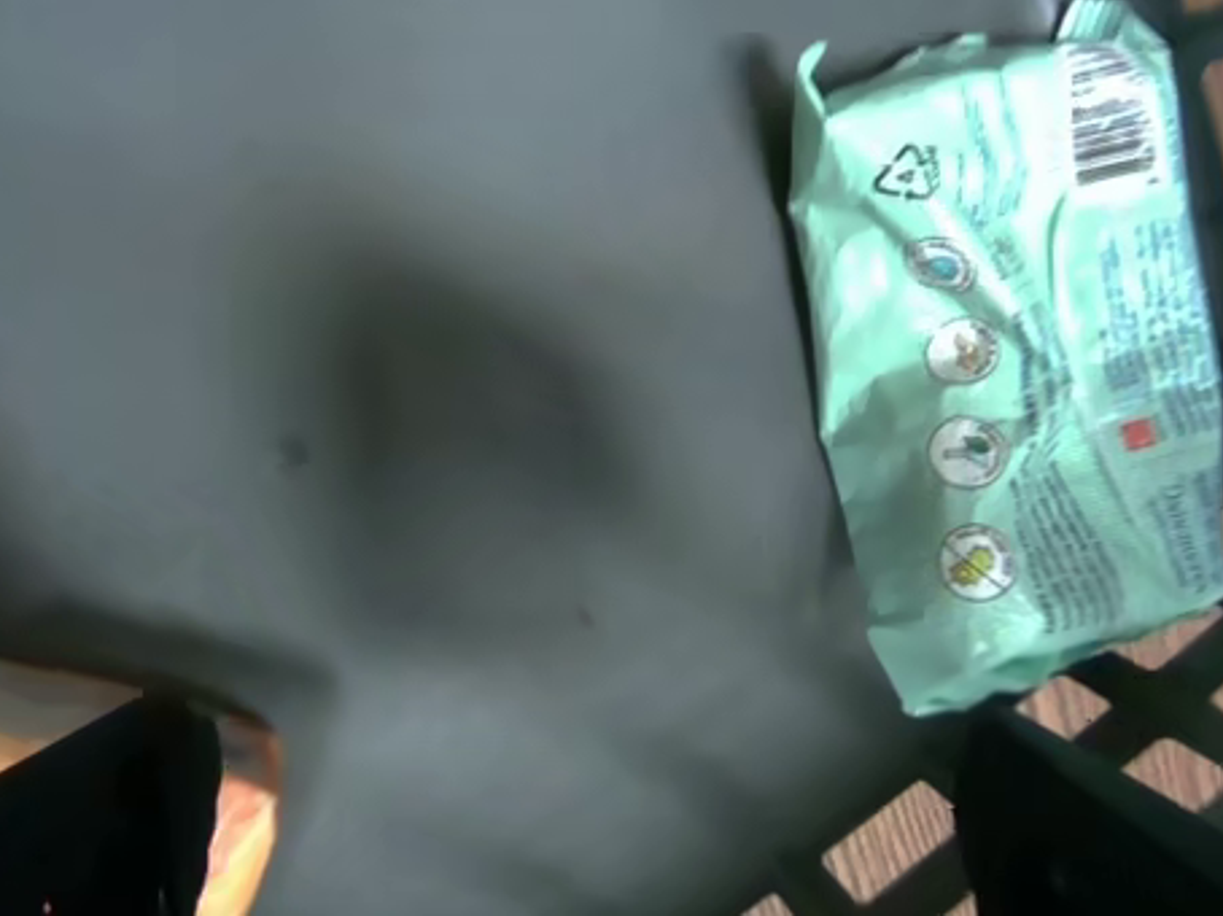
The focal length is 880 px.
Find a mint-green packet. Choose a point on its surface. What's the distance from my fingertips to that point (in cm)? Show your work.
Where the fingertips would meet: pixel (567, 742), depth ≈ 9.5 cm
Mint-green packet: pixel (1006, 351), depth ≈ 15.1 cm
Ahead = object depth - fingertip depth = 15.1 - 9.5 = 5.6 cm
Right of the fingertips ≈ 7.6 cm
Down from the fingertips ≈ -4.8 cm
Total distance = √(ahead² + right² + down²) = √(5.6² + 7.6² + (-4.8)²) = 10.6 cm
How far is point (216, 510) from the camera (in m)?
0.14
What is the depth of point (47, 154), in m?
0.13
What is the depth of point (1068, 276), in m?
0.16
